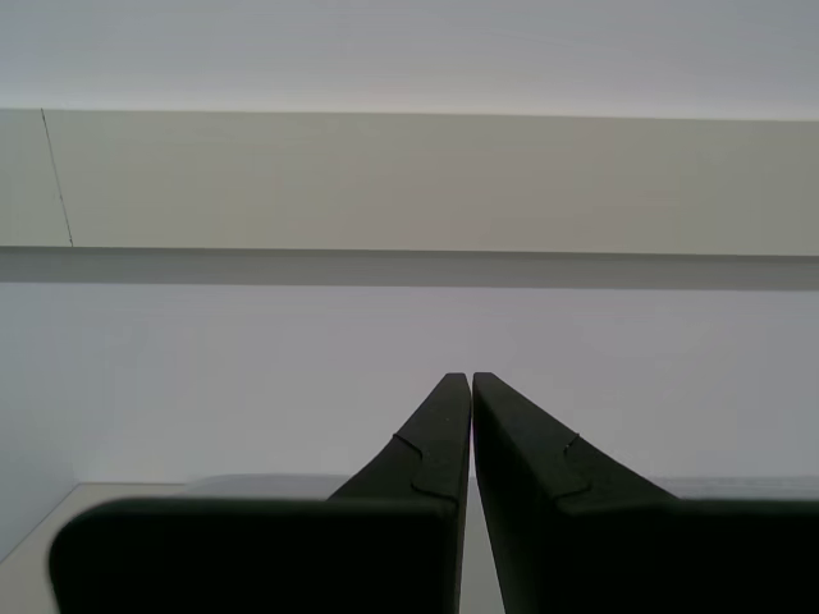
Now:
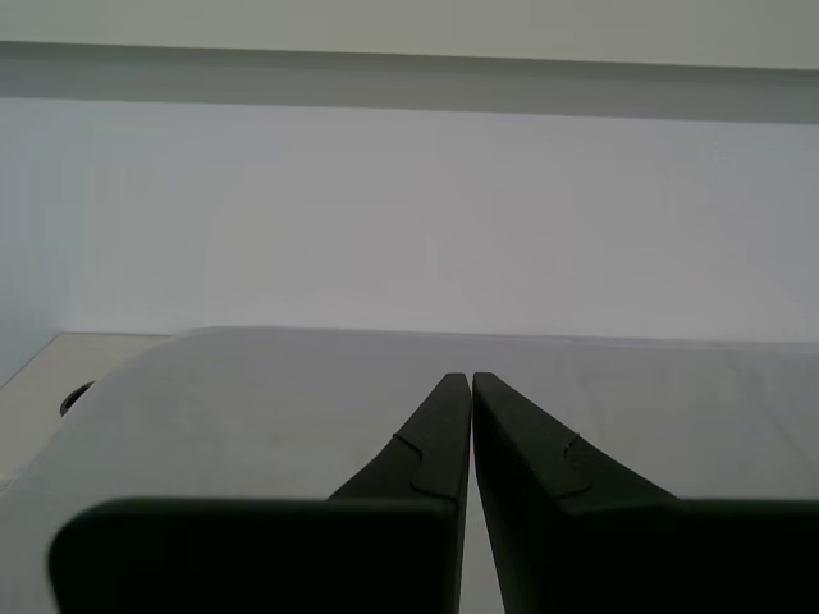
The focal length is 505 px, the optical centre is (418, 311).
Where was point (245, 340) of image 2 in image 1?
[255, 488]
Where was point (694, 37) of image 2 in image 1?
[634, 234]
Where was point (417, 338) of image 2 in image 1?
hidden
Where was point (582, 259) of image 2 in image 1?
[565, 406]
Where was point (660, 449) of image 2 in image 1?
hidden
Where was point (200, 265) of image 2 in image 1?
[219, 418]
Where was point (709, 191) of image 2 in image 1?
[669, 345]
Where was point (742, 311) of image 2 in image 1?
[717, 449]
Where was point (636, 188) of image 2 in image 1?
[605, 345]
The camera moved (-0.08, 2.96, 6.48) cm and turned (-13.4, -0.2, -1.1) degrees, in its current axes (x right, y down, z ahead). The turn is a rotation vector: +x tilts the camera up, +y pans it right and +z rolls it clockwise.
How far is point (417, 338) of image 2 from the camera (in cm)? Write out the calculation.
Same point in image 1: hidden, so can't triangulate
Estimated depth ~ 55.1 cm
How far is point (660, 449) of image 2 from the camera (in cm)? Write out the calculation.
Same point in image 1: hidden, so can't triangulate
Estimated depth ~ 43.6 cm
